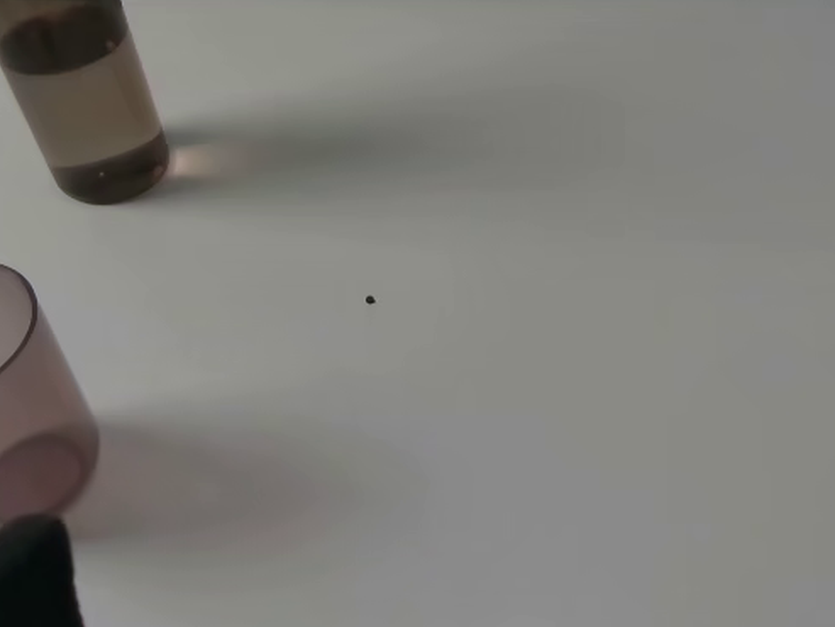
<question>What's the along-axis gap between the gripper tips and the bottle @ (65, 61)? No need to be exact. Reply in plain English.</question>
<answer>Looks like 402mm.</answer>
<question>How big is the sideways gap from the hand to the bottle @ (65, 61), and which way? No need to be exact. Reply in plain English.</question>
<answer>I'd say 169mm to the left.</answer>
